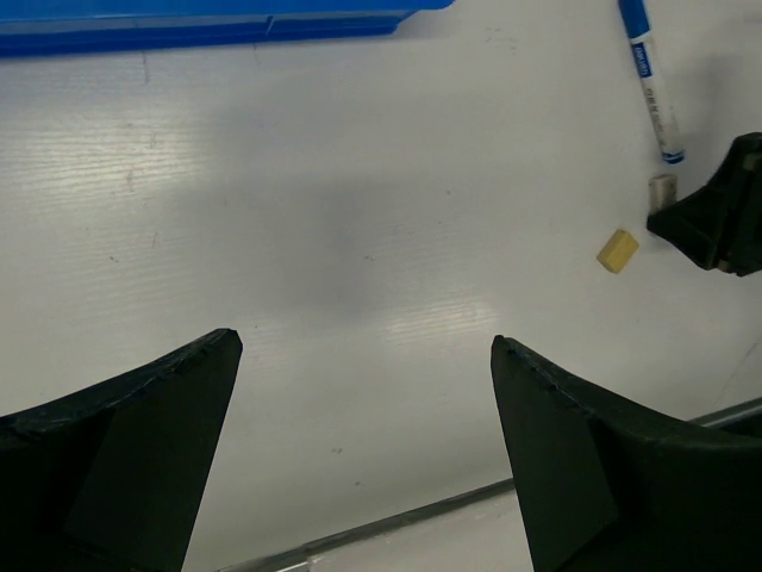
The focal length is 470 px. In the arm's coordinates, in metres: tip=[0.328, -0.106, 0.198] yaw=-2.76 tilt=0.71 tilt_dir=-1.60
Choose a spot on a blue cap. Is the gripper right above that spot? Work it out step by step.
Blue cap: at (634, 18)
Where the gripper would land: (284, 252)
Error right in the image ≈ 0.266 m
Error up in the image ≈ 0.171 m
Image right, in the arm's axes = (cos(yaw), sin(yaw)) = (cos(-2.76), sin(-2.76)) = (-0.928, -0.372)
Image up, in the arm's axes = (-sin(yaw), cos(yaw)) = (0.372, -0.928)
Move = error right × image right + error up × image up = 0.266 × (-0.928, -0.372) + 0.171 × (0.372, -0.928) = (-0.183, -0.258) m
New position = tip + move = (0.328, -0.106) + (-0.183, -0.258) = (0.145, -0.364) m
Length of the move = √((-0.183)² + (-0.258)²) = 0.316 m
Lined up (within 0.02 m)? 0.316 ≥ 0.02, so no
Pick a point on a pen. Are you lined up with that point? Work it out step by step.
Pen: at (664, 130)
Where the gripper would land: (284, 252)
Error right in the image ≈ 0.315 m
Error up in the image ≈ 0.092 m
Image right, in the arm's axes = (cos(yaw), sin(yaw)) = (cos(-2.76), sin(-2.76)) = (-0.928, -0.372)
Image up, in the arm's axes = (-sin(yaw), cos(yaw)) = (0.372, -0.928)
Move = error right × image right + error up × image up = 0.315 × (-0.928, -0.372) + 0.092 × (0.372, -0.928) = (-0.258, -0.203) m
New position = tip + move = (0.328, -0.106) + (-0.258, -0.203) = (0.070, -0.309) m
Length of the move = √((-0.258)² + (-0.203)²) = 0.328 m
Lined up (within 0.02 m)? 0.328 ≥ 0.02, so no
